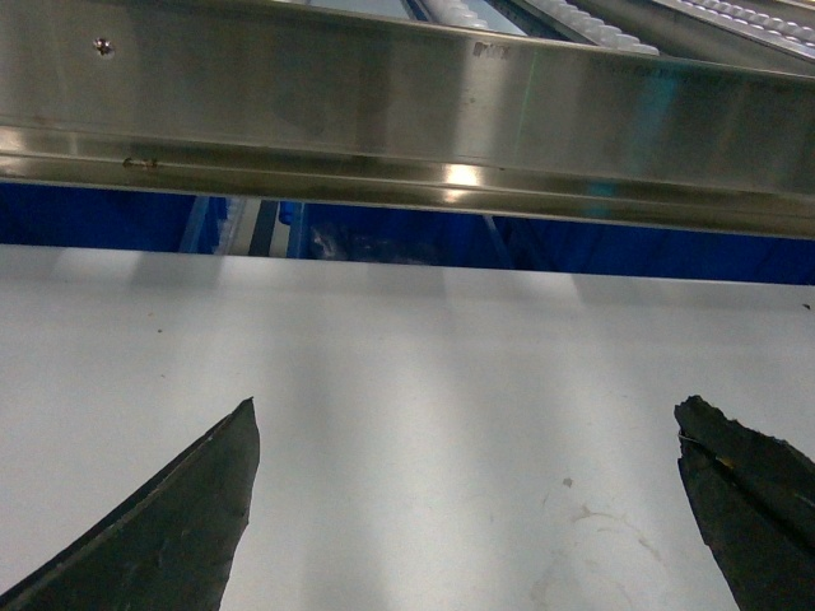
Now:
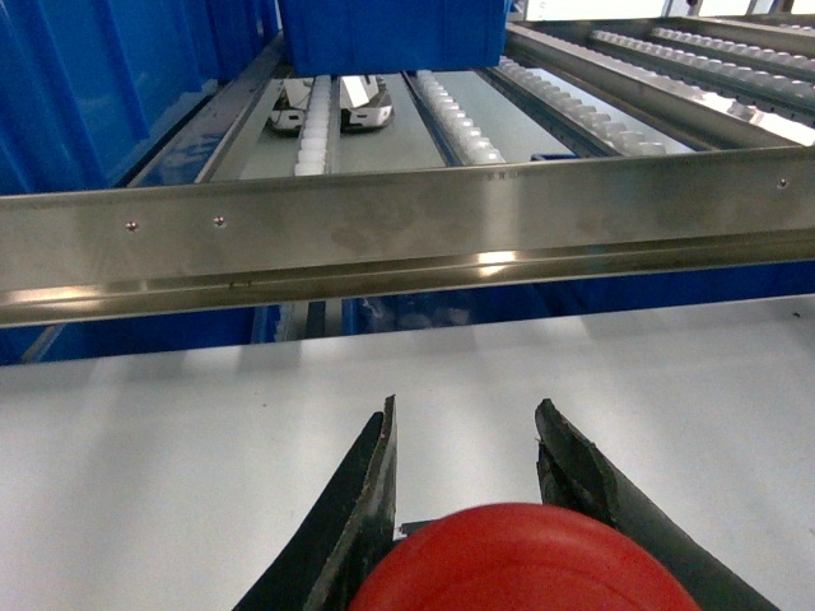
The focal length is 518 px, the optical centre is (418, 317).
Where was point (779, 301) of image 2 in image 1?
[790, 289]
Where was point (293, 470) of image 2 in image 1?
[184, 419]
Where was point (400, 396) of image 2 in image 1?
[341, 341]
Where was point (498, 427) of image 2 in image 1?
[461, 393]
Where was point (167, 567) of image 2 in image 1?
out of view
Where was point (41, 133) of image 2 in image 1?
out of view
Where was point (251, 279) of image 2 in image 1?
[155, 155]
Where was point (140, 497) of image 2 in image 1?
out of view
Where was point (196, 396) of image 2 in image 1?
[68, 308]
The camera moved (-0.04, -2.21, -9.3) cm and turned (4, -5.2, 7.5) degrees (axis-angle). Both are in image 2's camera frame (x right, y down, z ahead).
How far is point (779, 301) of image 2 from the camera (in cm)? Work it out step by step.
Same point in image 1: (790, 289)
Lens distortion: small
With the camera's turn undone = (790, 289) rotated by (-4, 5.2, -7.5) degrees = (859, 270)
Disparity in x = 859 - 779 = 80 px
Pixels from centre = 859 - 418 = 441 px
Depth = (focal length × move right - pixels from centre × move ahead) / disparity = (518 × (-0.04) - 441 × (-9.3)) / 80 = (-20.72 - (-4101.3)) / 80 = 4080.58 / 80 = 51.0 cm
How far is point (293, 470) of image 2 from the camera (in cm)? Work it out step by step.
Same point in image 1: (184, 419)
Lens distortion: small
With the camera's turn undone = (184, 419) rotated by (-4, 5.2, -7.5) degrees = (252, 479)
Disparity in x = 252 - 293 = -41 px
Pixels from centre = 252 - 418 = -166 px
Depth = (focal length × move right - pixels from centre × move ahead) / disparity = (518 × (-0.04) - (-166) × (-9.3)) / (-41) = (-20.72 - 1543.8) / (-41) = -1564.52 / (-41) = 38.2 cm
